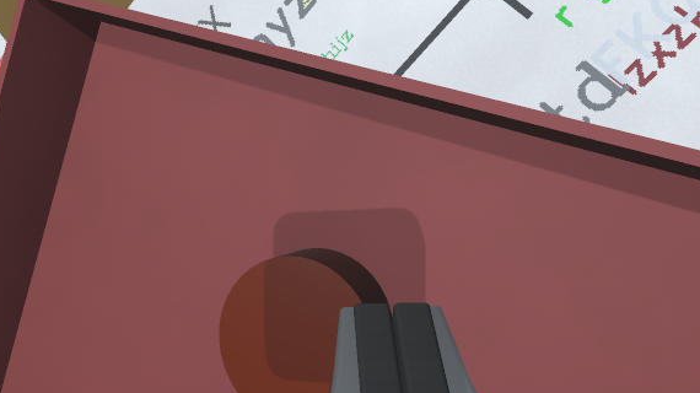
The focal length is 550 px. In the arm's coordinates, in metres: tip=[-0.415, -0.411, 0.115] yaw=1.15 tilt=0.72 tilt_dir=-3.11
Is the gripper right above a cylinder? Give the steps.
Cylinder: pixel (291, 332)
Going straight down, the gripper lands at: (421, 296)
Error right in the picture ≈ -0.033 m
Error up in the picture ≈ -0.007 m
Picture right, in the arm's axes = (cos(yaw), sin(yaw)) = (cos(1.15), sin(1.15)) = (0.408, 0.913)
Picture up, in the arm's axes = (-sin(yaw), cos(yaw)) = (-0.913, 0.408)
Move = error right * picture right + error up * picture up = -0.033 * (0.408, 0.913) + (-0.007) * (-0.913, 0.408) = (-0.007, -0.033) m
Goal = tip + move = (-0.415, -0.411) + (-0.007, -0.033) = (-0.422, -0.444) m
Length of the move = sqrt((-0.007)^2 + (-0.033)^2) = 0.034 m
Lined up (within 0.02 m)? 0.034 >= 0.02, so no
